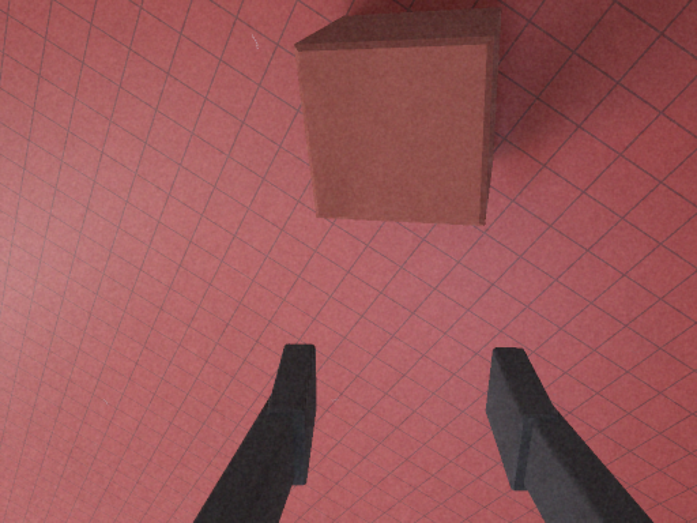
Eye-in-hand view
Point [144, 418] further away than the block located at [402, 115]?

Yes

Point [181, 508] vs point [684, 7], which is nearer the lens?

Point [684, 7]

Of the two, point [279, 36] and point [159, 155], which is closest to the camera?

Point [279, 36]

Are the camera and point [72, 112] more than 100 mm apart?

Yes

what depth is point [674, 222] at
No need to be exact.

~155 mm

